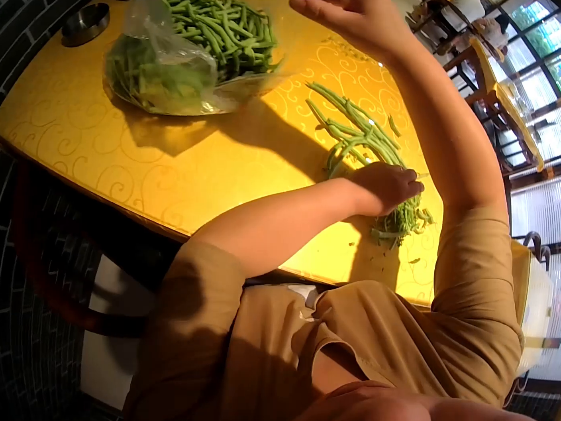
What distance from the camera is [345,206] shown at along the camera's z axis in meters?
0.33

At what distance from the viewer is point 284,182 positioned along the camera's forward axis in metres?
0.37

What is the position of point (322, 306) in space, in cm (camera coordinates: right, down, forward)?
(5.2, 12.1, 28.9)

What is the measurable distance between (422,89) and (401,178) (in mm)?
158

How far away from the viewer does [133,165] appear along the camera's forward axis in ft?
1.00

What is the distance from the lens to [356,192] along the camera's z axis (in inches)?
12.78

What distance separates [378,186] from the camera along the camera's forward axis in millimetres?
325

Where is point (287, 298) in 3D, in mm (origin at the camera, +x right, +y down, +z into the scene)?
(8, 108, 288)

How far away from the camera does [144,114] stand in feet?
1.04

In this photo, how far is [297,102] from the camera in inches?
16.00

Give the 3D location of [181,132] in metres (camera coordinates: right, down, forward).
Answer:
(-0.152, -0.118, 0.336)

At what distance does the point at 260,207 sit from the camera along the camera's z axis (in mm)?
300

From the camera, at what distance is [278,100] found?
15.68 inches
